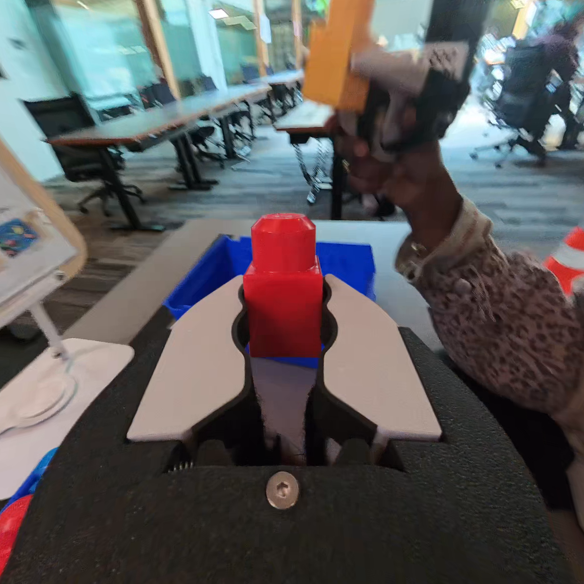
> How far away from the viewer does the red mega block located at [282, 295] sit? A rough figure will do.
Approximately 11cm.
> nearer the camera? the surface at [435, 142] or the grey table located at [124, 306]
The surface at [435, 142].
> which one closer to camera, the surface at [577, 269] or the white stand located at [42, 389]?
The white stand located at [42, 389].
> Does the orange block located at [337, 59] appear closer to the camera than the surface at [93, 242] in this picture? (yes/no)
Yes.
